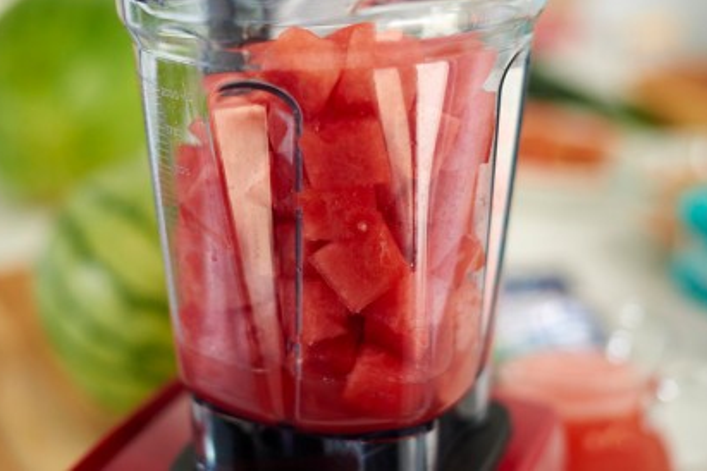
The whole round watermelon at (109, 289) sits 0.88 meters from the camera.
